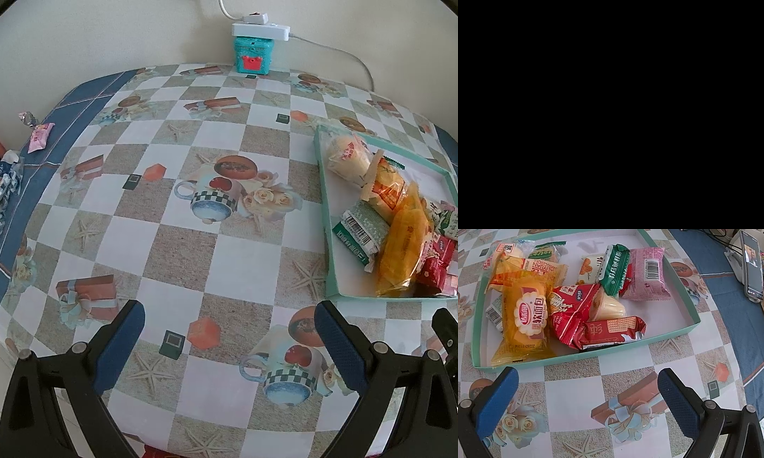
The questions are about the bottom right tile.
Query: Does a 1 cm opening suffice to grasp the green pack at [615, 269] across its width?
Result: Nope.
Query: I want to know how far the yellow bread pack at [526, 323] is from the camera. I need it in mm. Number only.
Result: 152
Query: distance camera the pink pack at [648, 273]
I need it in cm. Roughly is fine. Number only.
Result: 20
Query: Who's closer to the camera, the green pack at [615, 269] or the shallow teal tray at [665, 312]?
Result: green pack
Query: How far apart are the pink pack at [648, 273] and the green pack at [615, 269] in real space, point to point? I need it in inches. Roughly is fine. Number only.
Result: 3
